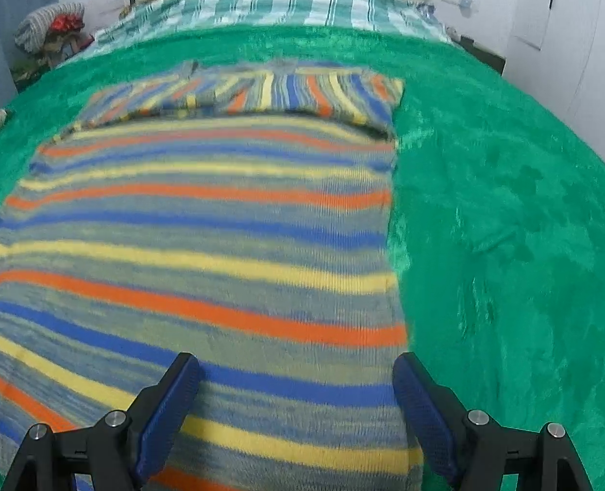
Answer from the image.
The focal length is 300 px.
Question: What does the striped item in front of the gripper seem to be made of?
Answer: It seems to be made of ribbed knit fabric.

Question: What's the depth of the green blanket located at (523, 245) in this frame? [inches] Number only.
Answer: 6.9

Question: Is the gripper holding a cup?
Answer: No, it isn't.

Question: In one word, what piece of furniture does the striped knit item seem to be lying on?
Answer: Bed

